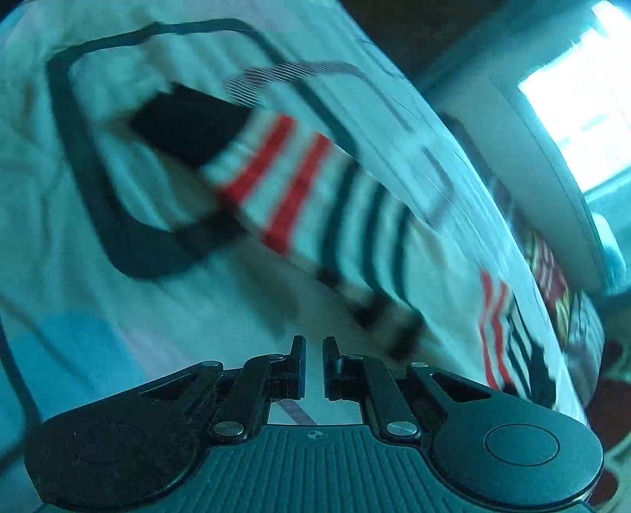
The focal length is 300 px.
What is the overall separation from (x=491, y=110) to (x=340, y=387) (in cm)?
198.2

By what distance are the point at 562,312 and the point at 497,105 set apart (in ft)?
4.187

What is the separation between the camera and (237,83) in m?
0.238

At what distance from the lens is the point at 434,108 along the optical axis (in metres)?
1.494

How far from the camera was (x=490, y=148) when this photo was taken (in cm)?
151.9

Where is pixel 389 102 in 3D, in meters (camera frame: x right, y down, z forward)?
(0.111, -0.257, 0.383)

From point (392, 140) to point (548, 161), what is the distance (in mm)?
1763

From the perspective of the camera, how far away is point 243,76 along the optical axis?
243mm

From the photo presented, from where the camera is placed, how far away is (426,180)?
0.348m

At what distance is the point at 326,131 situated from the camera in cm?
27.3

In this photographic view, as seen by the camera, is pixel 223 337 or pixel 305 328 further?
pixel 305 328

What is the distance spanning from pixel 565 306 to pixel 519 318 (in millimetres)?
1397

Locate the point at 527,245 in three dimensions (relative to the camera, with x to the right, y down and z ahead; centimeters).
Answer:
(124.0, -15.8, 140.2)

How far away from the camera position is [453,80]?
1307mm

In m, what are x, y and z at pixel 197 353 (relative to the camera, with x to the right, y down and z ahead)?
(-0.061, 0.042, 0.139)

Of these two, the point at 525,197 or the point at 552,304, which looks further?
the point at 525,197

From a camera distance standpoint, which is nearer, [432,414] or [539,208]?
[432,414]

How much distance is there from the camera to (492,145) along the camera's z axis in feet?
4.921

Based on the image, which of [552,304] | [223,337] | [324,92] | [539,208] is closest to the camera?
[223,337]

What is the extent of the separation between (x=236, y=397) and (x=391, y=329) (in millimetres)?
136

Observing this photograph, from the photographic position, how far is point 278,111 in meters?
0.254

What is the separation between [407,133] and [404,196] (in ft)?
0.440

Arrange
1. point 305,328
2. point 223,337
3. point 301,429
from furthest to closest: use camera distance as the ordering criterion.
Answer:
point 305,328 → point 223,337 → point 301,429
